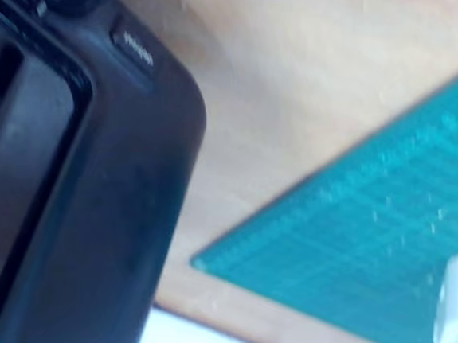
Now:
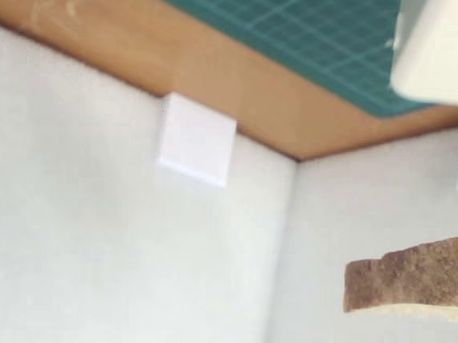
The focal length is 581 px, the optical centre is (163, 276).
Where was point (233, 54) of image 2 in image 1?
[325, 330]
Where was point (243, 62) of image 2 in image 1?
[333, 334]
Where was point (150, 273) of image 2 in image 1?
out of view
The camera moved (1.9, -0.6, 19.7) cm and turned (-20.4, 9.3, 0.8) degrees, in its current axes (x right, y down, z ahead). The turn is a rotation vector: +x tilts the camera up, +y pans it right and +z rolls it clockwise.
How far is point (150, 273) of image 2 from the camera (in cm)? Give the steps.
Same point in image 1: out of view, so can't triangulate
Depth by eye ~ 51.9 cm
